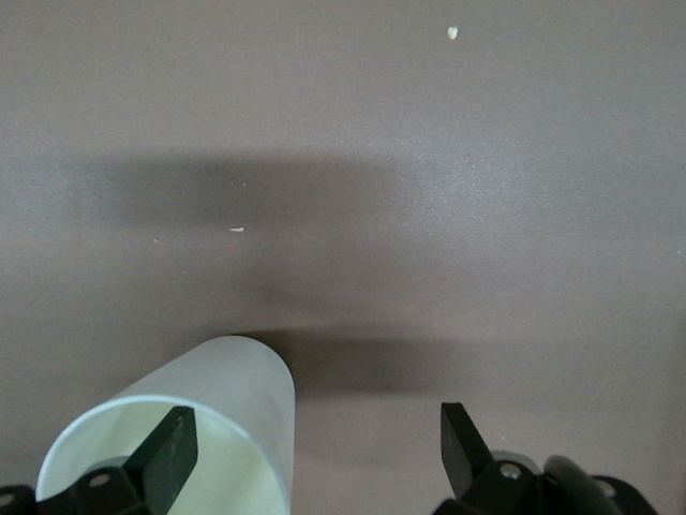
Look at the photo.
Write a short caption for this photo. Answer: Gripper at a pale cup on a grey surface
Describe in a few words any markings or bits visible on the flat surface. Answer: A few scattered small white specks
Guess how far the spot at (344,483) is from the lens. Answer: 8 inches
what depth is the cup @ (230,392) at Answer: 5 inches
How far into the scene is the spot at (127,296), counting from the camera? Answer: 8 inches
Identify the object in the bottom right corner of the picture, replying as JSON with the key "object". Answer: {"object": "black gripper finger"}
